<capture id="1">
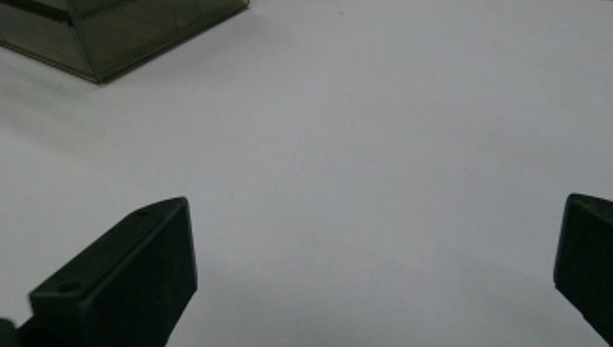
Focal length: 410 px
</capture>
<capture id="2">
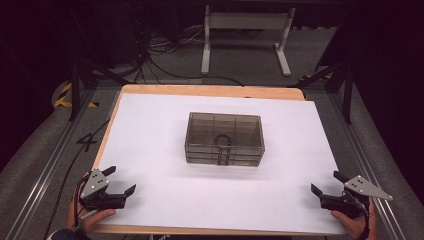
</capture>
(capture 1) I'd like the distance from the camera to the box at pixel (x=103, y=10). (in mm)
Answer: 213
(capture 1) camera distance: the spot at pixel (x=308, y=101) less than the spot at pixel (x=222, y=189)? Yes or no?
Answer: no
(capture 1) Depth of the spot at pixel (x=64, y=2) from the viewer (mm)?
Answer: 200
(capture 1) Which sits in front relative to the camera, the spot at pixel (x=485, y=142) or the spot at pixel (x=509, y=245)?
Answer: spot at pixel (x=509, y=245)
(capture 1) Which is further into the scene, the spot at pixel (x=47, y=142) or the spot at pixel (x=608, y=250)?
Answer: spot at pixel (x=47, y=142)
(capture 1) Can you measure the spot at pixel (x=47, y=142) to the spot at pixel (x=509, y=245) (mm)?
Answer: 204
